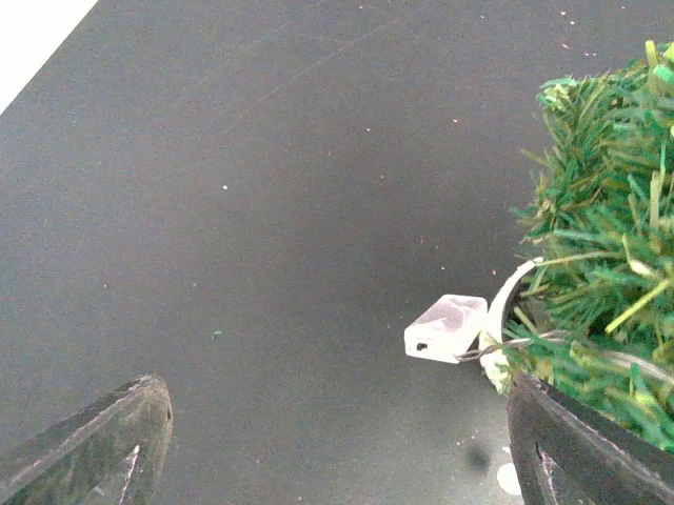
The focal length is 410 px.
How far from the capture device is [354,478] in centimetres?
27.7

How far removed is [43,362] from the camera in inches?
12.09

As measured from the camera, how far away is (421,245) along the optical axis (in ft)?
1.072

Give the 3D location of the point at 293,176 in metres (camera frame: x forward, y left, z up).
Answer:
(0.349, 0.038, 0.067)

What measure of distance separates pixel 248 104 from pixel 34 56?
21.8 cm

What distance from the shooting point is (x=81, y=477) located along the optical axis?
0.064 metres

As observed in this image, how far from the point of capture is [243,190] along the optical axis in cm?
34.6

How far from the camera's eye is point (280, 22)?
402 millimetres

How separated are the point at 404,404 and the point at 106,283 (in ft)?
0.810

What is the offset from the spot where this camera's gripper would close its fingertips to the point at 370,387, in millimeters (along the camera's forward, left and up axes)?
(199, -22, -61)

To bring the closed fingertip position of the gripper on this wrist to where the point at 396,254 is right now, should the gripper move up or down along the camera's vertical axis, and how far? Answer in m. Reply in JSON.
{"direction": "up", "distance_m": 0.034}

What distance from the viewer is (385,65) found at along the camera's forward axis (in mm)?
382

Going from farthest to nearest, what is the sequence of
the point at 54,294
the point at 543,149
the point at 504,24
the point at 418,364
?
1. the point at 504,24
2. the point at 543,149
3. the point at 54,294
4. the point at 418,364

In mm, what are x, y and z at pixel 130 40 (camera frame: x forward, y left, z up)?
(400, 204, 211)

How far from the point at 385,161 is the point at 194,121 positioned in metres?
0.175

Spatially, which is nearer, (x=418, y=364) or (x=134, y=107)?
(x=418, y=364)

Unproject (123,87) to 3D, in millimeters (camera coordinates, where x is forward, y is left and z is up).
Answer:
(383, 201, 157)

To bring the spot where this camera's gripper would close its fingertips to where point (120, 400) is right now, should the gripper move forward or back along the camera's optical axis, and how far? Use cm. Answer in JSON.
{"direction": "back", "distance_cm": 1.8}

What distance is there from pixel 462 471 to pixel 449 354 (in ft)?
0.256

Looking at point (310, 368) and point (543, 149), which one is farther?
point (543, 149)

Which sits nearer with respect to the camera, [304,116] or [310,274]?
[310,274]

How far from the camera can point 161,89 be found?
381 millimetres

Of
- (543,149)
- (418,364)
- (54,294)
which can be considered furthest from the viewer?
(543,149)

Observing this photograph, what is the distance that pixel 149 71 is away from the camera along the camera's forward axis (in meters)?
0.388

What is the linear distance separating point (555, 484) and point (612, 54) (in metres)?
0.435

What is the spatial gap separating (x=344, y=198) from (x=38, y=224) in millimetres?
257

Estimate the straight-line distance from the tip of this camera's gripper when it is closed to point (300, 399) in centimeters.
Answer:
21.2
